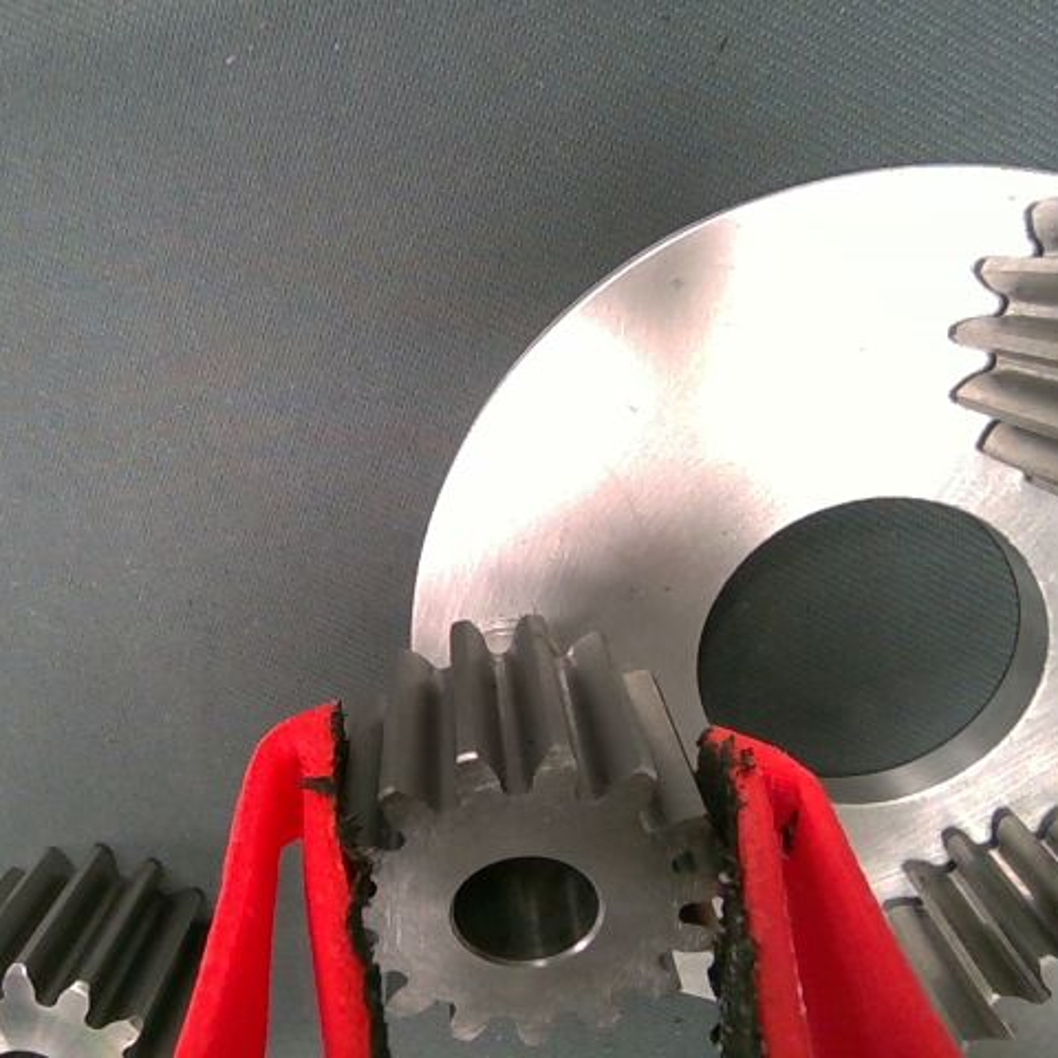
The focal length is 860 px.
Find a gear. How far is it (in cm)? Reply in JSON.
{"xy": [527, 893], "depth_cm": 9.1}
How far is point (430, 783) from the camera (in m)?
0.081
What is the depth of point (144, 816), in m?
0.162
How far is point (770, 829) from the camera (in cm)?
7.6
